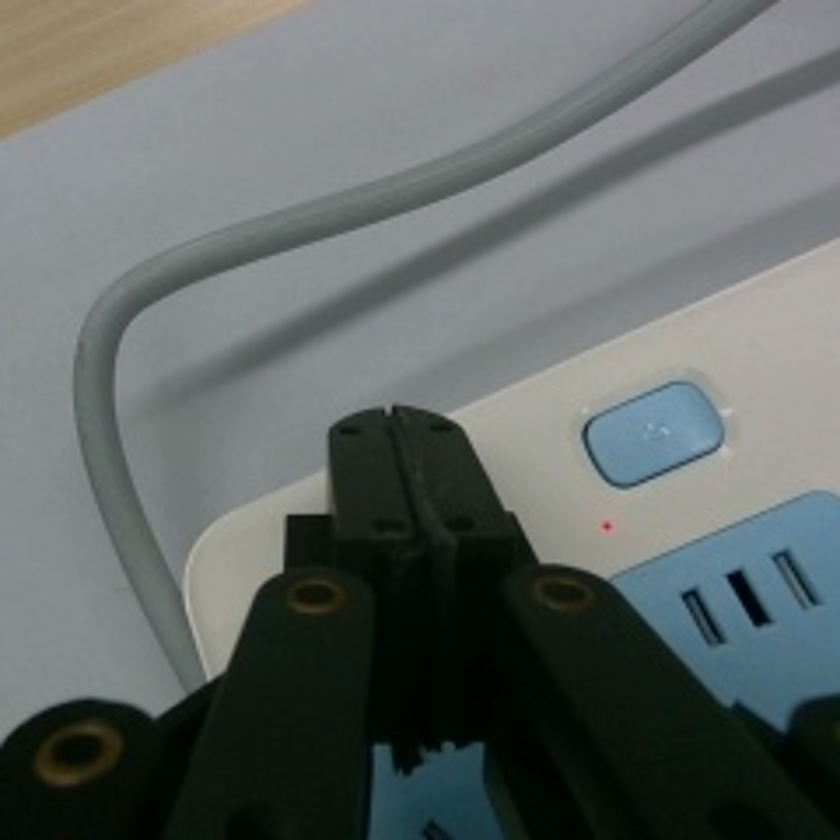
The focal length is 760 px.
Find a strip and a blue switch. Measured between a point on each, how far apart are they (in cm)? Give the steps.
Strip: at (813, 474), depth ≈ 10.1 cm
Blue switch: at (656, 432), depth ≈ 10.8 cm
Difference across the image ≈ 1.9 cm
Depth difference = 10.8 - 10.1 = 0.7 cm
Distance = √(difference across the image² + depth difference²) = √(1.9² + 0.7²) = 2.0 cm
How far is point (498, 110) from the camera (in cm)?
16.3
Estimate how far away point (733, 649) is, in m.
0.10
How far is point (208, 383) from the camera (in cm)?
16.0
